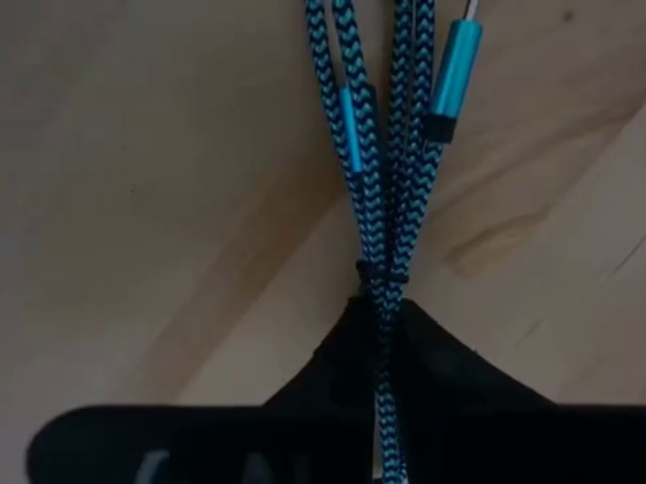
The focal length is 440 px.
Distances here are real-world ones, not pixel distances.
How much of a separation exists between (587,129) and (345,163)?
0.062 metres

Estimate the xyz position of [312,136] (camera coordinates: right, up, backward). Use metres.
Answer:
(-0.002, 0.024, -0.098)

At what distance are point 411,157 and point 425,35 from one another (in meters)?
0.025

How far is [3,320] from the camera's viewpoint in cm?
10.4

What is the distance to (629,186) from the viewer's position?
0.111 m

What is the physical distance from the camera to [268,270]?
10.7 centimetres

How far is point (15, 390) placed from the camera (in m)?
0.110

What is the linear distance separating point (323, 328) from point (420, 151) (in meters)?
0.051

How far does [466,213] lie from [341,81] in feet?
0.145

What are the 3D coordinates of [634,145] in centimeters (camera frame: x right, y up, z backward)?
(8.0, 2.5, -10.7)

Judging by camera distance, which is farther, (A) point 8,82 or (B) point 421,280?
(B) point 421,280

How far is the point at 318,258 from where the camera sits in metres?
0.108

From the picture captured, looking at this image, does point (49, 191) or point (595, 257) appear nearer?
point (49, 191)

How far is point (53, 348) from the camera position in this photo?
107 millimetres

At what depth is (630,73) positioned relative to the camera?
0.333 feet

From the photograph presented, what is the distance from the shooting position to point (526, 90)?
0.328 feet

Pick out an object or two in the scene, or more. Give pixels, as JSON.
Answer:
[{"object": "cyan cable", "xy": [374, 160]}]
